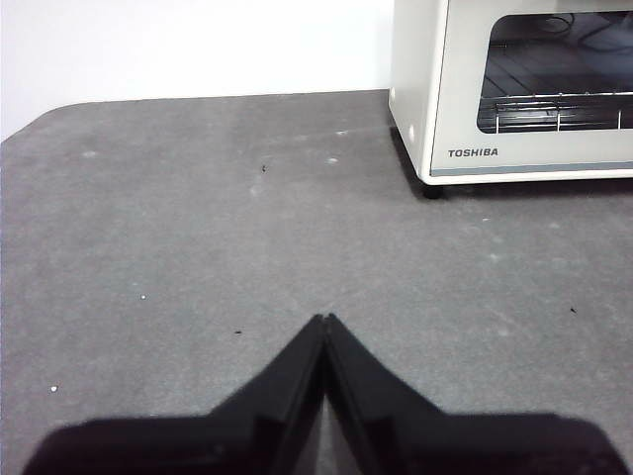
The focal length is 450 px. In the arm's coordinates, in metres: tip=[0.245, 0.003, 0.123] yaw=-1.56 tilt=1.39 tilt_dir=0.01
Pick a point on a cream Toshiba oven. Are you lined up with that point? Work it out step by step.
Cream Toshiba oven: pixel (496, 104)
Spot straight below the gripper: below the picture
Error right in the picture: about 0.136 m
Error up in the picture: about 0.272 m
Picture right, in the arm's axes = (cos(yaw), sin(yaw)) = (cos(-1.56), sin(-1.56)) = (0.011, -1.000)
Picture up, in the arm's axes = (-sin(yaw), cos(yaw)) = (1.000, 0.011)
Move = error right * picture right + error up * picture up = 0.136 * (0.011, -1.000) + 0.272 * (1.000, 0.011) = (0.273, -0.133) m
New position = tip + move = (0.245, 0.003) + (0.273, -0.133) = (0.518, -0.130) m
Distance to move = sqrt(0.273^2 + (-0.133)^2) = 0.304 m
Lined up (within 0.02 m)? 0.304 >= 0.02, so no
